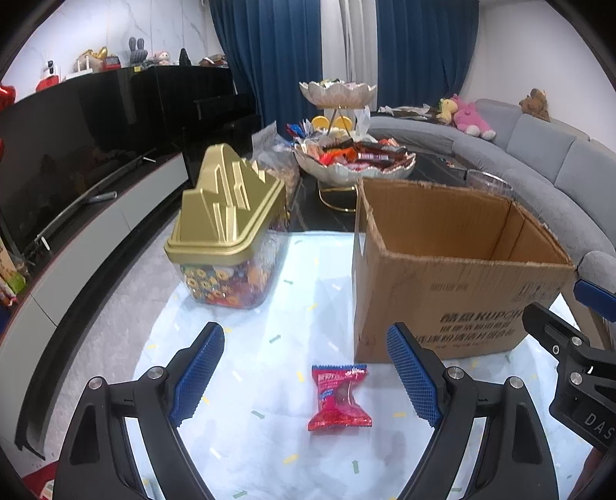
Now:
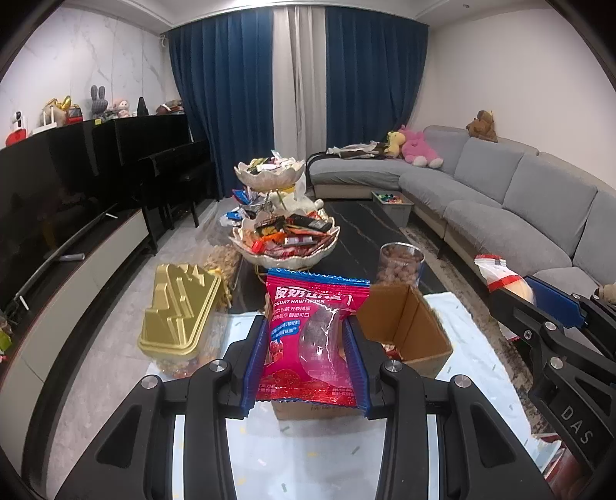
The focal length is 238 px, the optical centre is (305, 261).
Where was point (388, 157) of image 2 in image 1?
[440, 123]
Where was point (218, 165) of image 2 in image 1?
[263, 118]
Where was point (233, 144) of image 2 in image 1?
[278, 100]
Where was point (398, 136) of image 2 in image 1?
[450, 104]
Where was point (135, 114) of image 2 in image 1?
[177, 63]
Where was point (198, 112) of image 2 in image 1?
[243, 68]
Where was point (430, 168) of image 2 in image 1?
[483, 139]
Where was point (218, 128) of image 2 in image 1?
[264, 82]
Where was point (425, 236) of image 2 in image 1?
hidden
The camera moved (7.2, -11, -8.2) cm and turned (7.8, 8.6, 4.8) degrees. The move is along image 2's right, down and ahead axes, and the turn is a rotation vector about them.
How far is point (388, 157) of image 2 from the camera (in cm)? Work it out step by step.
In image 1: (440, 123)
Lens distortion: too large to triangulate
Estimated depth ≈ 215.4 cm
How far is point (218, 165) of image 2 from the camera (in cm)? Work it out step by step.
In image 1: (263, 118)
Lens distortion: too large to triangulate
Estimated depth ≈ 240.4 cm
